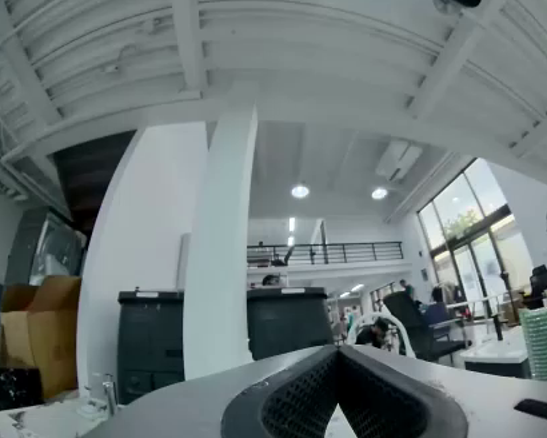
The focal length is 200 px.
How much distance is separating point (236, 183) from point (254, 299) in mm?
614

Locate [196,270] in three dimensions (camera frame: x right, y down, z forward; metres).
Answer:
(-0.329, 0.207, 0.849)

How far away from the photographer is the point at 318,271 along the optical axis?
5.850 metres

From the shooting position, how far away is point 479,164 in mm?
3433

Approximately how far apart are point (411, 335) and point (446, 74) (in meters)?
2.238

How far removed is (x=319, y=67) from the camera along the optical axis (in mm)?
1448

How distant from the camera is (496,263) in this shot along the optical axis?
2.806 meters

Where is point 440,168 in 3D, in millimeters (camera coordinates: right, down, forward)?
(4394, -1546, 4254)

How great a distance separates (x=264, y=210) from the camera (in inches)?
249.77

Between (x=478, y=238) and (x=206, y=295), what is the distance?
6028 millimetres

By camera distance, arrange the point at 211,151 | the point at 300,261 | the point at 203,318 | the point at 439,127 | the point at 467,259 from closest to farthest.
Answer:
the point at 203,318
the point at 211,151
the point at 439,127
the point at 467,259
the point at 300,261

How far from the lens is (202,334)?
28.32 inches

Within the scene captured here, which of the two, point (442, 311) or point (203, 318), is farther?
point (442, 311)

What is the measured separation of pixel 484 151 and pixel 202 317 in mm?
3145

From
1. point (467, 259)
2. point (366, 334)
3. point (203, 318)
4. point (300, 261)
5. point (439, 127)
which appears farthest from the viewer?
point (300, 261)

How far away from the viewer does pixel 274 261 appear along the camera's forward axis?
6076 mm

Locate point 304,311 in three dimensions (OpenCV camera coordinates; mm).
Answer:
(159, 521, 1055)

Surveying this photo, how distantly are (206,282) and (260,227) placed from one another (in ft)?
18.786

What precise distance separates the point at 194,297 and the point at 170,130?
1808 mm

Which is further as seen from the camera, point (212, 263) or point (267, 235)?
point (267, 235)

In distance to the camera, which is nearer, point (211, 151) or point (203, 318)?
point (203, 318)

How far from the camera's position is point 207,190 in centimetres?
105.6

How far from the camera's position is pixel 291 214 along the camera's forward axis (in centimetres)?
632.6
